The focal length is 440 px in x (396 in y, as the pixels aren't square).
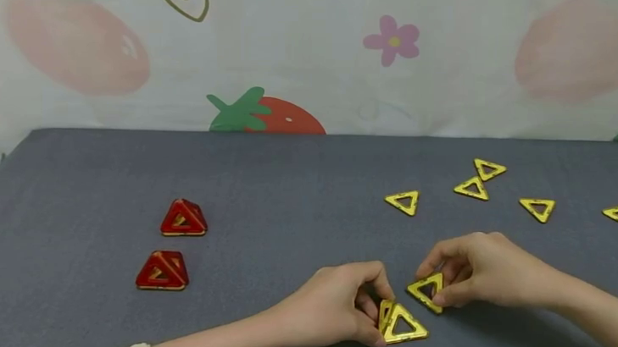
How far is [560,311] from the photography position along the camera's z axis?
13.09 inches

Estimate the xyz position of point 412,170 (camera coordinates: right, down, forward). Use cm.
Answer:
(14.1, -0.4, 58.6)

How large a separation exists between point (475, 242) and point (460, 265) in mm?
50

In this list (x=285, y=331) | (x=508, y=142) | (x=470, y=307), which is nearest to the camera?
(x=285, y=331)

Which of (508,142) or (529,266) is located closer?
(529,266)

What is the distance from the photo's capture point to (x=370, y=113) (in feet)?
2.032

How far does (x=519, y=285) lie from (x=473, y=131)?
330 mm

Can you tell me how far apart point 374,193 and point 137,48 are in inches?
13.79

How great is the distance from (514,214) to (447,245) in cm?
16.4

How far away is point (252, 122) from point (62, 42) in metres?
0.241

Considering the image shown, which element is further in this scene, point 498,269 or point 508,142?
point 508,142

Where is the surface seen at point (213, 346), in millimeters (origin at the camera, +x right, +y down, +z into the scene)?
(-66, 137, 325)

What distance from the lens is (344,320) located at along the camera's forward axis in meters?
0.364

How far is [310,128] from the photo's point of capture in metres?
0.651

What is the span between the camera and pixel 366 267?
0.408m

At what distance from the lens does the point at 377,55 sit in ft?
1.801

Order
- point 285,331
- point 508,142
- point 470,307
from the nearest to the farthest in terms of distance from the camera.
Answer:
point 285,331 < point 470,307 < point 508,142

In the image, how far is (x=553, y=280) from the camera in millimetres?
336

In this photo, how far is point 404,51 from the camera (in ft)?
1.773

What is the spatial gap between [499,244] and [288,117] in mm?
368

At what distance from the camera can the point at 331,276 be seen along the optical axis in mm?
391

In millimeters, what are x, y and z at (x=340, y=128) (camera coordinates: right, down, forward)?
(46, -74, 642)
